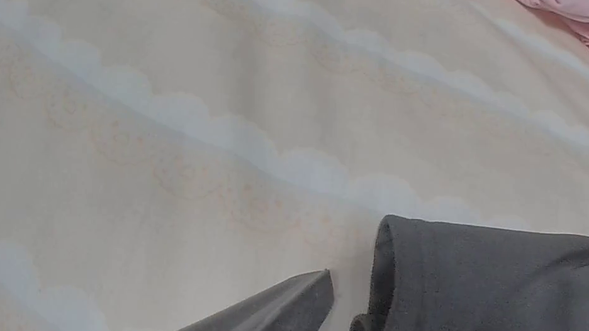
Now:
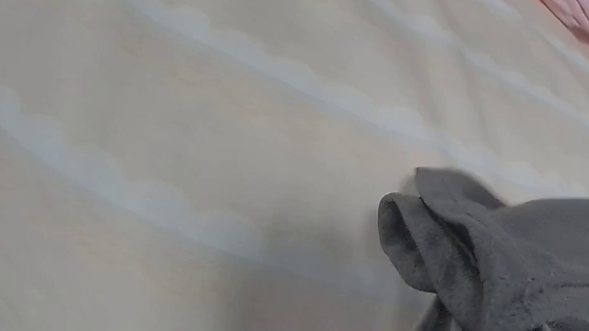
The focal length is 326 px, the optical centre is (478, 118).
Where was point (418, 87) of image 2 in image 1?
[231, 71]
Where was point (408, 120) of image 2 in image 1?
[198, 113]
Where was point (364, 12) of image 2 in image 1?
out of view
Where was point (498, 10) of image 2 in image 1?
out of view
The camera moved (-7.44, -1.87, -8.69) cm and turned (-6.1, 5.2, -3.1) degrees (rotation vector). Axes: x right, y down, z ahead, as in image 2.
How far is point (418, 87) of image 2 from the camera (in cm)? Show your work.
In image 1: (231, 71)
Lens distortion: too large to triangulate
Estimated depth: about 18.8 cm
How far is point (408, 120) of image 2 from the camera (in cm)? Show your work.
In image 1: (198, 113)
Lens distortion: too large to triangulate
Estimated depth: about 17.5 cm
